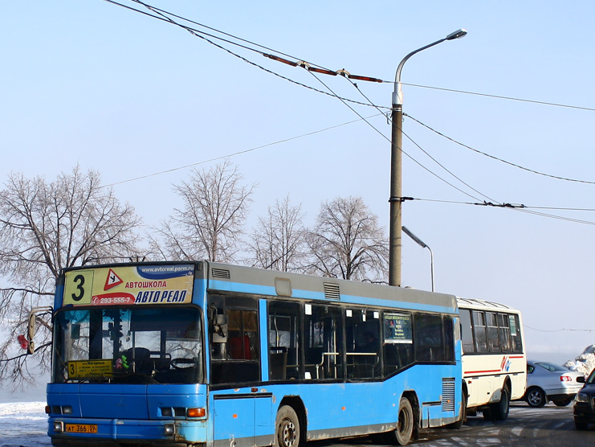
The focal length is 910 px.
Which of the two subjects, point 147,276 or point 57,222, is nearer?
point 147,276

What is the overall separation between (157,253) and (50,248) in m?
5.58

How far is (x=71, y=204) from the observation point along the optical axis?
46.8 metres

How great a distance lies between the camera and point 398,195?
22.3 meters

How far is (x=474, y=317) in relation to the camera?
943 inches

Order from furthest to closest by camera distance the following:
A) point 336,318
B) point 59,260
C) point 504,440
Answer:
point 59,260
point 504,440
point 336,318

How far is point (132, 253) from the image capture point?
4593cm

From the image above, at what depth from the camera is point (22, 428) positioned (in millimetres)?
17915

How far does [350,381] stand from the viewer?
15787 mm

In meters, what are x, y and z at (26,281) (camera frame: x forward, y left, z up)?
(46.05, 13.94, -3.01)

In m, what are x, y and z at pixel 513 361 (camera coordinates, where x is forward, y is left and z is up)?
(26.52, -6.10, -3.90)

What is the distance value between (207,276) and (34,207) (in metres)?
36.4

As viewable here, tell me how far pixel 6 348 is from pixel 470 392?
93.9 ft

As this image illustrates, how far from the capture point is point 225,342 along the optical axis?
12.4 metres

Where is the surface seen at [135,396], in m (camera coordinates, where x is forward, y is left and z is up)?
(12.12, 2.17, -2.31)

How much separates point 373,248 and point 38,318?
2163 cm

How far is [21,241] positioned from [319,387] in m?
34.9

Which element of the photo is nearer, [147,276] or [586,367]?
[147,276]

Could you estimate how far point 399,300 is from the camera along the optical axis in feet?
58.8

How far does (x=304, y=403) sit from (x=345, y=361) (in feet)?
5.09

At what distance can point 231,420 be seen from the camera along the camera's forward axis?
12565mm

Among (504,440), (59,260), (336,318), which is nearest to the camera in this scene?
(336,318)

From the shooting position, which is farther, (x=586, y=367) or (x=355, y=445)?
(x=586, y=367)
